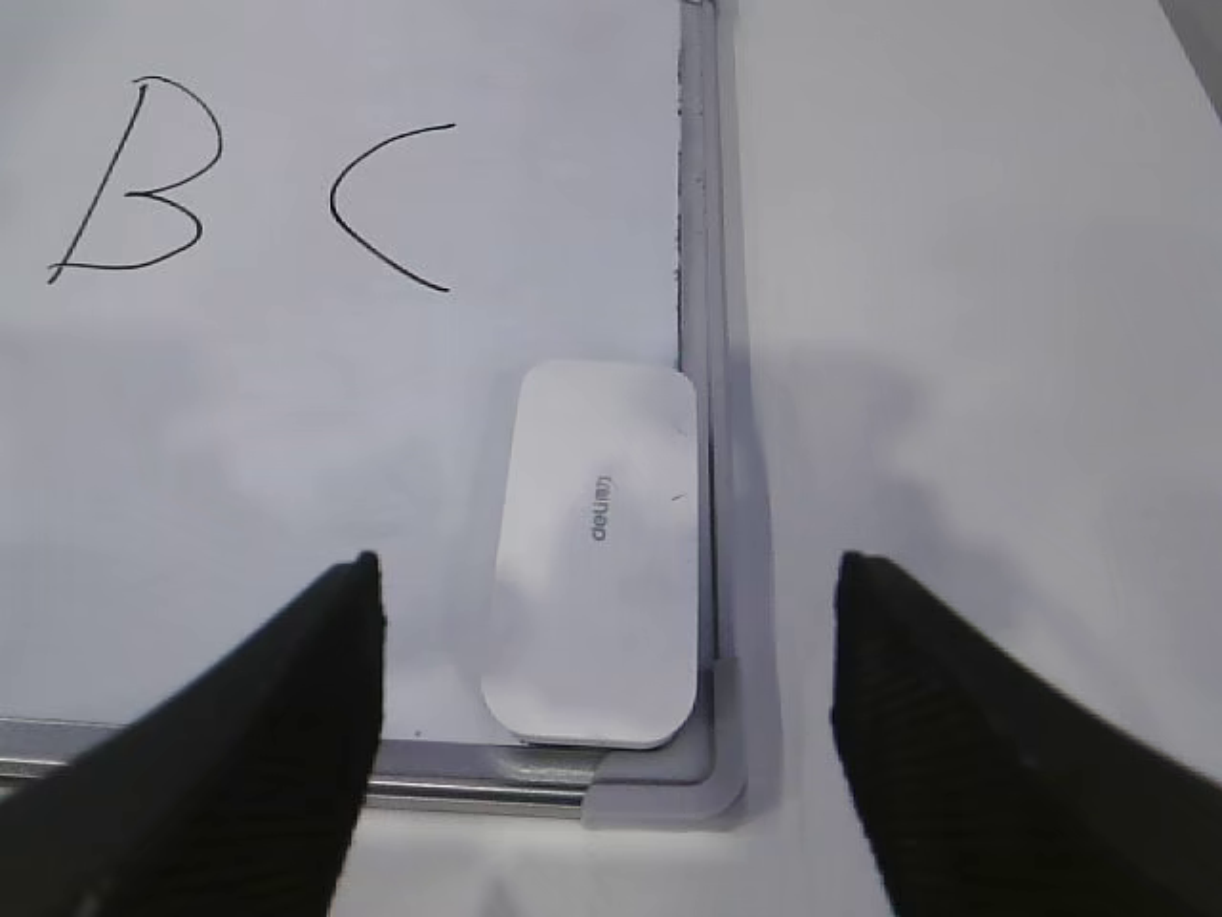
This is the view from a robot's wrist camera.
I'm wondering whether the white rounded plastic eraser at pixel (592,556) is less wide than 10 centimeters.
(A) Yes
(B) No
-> A
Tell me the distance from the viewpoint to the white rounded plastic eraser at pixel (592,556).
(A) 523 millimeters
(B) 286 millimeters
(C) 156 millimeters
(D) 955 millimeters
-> B
